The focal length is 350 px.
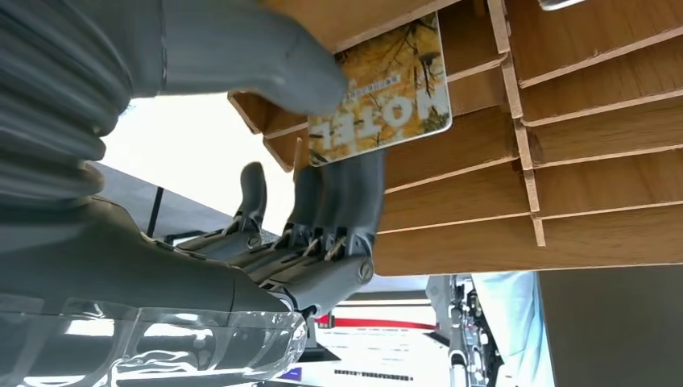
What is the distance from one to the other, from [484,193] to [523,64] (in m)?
0.065

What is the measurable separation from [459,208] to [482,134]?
0.039 m

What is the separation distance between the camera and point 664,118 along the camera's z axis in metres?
0.120

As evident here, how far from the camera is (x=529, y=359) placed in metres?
0.701

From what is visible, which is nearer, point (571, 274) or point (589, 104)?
point (589, 104)

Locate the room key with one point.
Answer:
(387, 92)

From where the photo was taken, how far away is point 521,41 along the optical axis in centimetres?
12.5

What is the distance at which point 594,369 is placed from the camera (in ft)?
0.630

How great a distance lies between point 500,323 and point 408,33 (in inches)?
30.26

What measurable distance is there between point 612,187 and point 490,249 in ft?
0.201

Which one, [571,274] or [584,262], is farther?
[571,274]

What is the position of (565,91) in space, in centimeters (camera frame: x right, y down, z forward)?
(8.1, -3.8, 12.3)

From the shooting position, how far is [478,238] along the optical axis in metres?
0.187

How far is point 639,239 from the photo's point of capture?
151 mm

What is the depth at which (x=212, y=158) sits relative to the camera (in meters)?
0.376

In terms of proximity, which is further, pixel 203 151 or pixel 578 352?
pixel 203 151

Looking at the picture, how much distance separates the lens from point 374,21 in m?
0.115

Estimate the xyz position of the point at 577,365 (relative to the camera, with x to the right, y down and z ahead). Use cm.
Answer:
(13.6, 9.6, 19.6)
